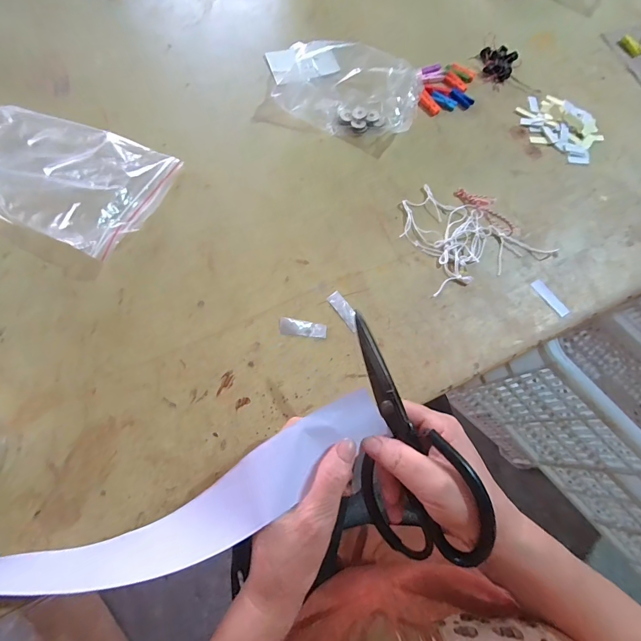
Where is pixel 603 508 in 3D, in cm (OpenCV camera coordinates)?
(49.0, 32.6, 61.7)

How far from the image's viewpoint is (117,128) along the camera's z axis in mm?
427

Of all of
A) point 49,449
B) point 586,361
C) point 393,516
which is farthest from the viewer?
point 586,361

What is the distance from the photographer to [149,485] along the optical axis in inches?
12.19

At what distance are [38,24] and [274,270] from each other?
1.660 ft

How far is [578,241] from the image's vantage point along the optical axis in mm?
415

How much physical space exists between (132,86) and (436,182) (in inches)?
15.88

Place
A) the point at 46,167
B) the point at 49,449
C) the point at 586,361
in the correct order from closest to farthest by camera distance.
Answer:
the point at 49,449
the point at 46,167
the point at 586,361

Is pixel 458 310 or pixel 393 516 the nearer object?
pixel 393 516

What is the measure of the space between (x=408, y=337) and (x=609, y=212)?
0.31 meters

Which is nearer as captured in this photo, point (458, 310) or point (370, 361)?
point (370, 361)

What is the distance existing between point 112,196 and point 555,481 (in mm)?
870

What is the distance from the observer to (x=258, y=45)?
494mm

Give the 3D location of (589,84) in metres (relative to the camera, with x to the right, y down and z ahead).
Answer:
(0.370, -0.324, 0.490)

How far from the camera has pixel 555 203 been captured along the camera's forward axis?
1.427 ft

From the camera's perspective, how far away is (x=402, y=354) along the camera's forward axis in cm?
35.6

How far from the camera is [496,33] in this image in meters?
0.52

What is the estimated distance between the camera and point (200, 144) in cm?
43.2

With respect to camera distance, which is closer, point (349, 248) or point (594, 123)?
point (349, 248)

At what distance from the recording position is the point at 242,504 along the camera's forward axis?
252 mm

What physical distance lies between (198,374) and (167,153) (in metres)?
0.27

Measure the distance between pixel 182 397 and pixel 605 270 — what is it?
48.1cm

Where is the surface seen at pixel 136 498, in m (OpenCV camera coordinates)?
(-0.158, 0.153, 0.306)
